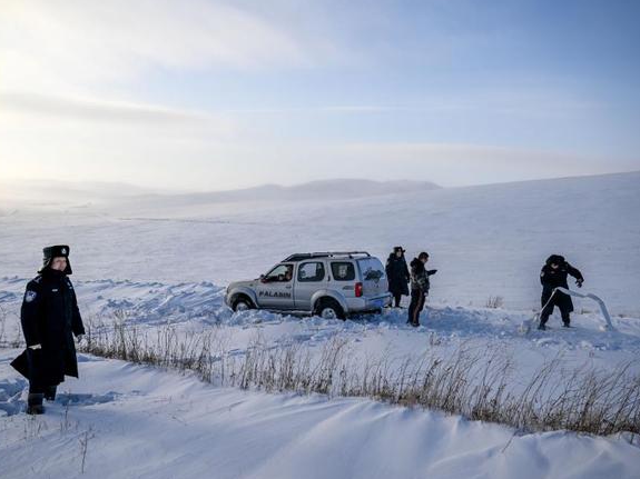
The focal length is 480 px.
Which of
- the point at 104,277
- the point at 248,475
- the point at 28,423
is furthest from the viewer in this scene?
the point at 104,277

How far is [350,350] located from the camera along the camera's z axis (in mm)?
8625

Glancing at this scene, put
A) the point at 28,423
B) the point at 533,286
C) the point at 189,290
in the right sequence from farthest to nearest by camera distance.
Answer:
the point at 533,286, the point at 189,290, the point at 28,423

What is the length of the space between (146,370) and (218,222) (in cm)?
4013

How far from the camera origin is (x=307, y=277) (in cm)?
1232

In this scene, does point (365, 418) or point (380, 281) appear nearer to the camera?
point (365, 418)

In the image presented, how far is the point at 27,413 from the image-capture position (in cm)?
500

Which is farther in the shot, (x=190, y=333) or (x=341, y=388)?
(x=190, y=333)

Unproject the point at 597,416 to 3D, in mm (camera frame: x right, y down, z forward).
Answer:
(2739, 1750, 4741)

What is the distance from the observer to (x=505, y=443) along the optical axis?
424 centimetres

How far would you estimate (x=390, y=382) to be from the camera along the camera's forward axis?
21.9ft

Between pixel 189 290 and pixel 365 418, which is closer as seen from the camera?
pixel 365 418

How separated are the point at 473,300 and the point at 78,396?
45.6 feet

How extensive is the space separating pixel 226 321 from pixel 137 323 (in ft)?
7.40

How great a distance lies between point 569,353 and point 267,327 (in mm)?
6022

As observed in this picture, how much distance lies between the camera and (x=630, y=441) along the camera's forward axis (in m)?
4.32

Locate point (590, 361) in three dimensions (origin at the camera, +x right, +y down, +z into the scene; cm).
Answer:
(474, 215, 841)

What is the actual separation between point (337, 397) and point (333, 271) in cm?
642

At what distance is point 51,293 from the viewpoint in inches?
206

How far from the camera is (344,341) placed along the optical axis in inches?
338

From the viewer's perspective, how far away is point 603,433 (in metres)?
4.66

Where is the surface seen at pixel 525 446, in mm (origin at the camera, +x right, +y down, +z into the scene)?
(1788, 1798, 4173)

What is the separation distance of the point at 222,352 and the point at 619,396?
5.90 m
